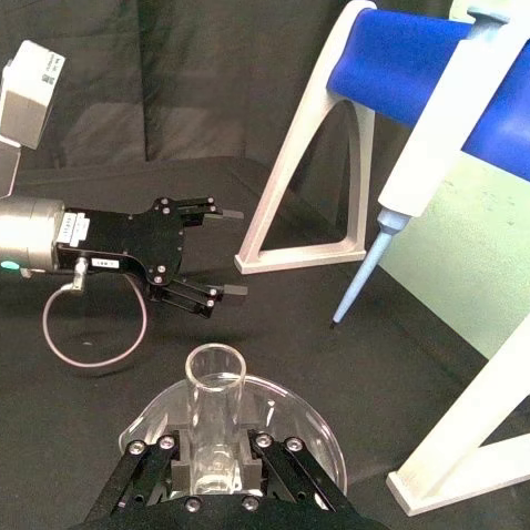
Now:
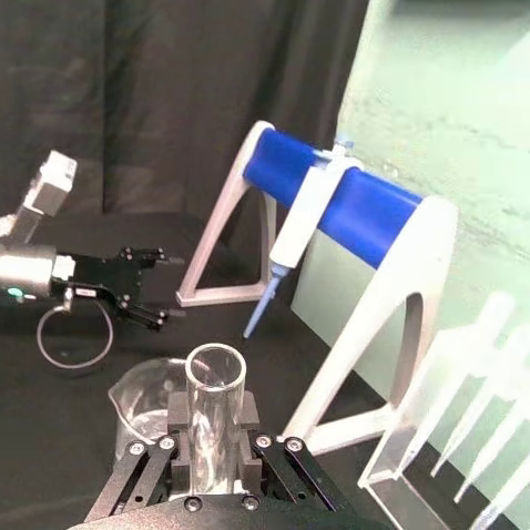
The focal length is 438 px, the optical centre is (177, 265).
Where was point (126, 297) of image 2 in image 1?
[161, 269]
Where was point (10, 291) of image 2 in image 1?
[4, 264]
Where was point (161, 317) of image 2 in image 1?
[212, 297]
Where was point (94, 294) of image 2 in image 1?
[117, 265]
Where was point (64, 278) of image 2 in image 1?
[75, 245]
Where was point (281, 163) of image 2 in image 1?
[391, 55]
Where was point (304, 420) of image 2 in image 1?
[439, 459]
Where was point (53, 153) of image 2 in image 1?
[27, 47]
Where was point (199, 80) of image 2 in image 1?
out of view
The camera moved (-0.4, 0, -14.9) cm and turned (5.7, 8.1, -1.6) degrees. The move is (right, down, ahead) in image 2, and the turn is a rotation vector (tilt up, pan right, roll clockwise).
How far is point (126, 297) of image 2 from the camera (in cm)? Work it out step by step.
Match in image 1: (161, 269)
Lens distortion: small
With the camera's turn undone = (161, 269) rotated by (-5.7, -8.1, 1.6) degrees = (97, 312)
Parallax in x = 97 - 126 = -29 px
Pixels from centre = 97 - 177 = -80 px
Depth = (focal length * move right - pixels from centre * move ahead) / parallax = (438 * (-0.4) - (-80) * (-14.9)) / (-29) = (-175.2 - 1192) / (-29) = -1367.2 / (-29) = 47.1 cm
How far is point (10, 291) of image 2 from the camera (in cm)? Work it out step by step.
Match in image 1: (4, 264)
Lens distortion: small
With the camera's turn undone = (4, 264) rotated by (-5.7, -8.1, 1.6) degrees = (-74, 303)
Parallax in x = -74 - 10 = -84 px
Pixels from centre = -74 - 177 = -251 px
Depth = (focal length * move right - pixels from centre * move ahead) / parallax = (438 * (-0.4) - (-251) * (-14.9)) / (-84) = (-175.2 - 3739.9) / (-84) = -3915.1 / (-84) = 46.6 cm
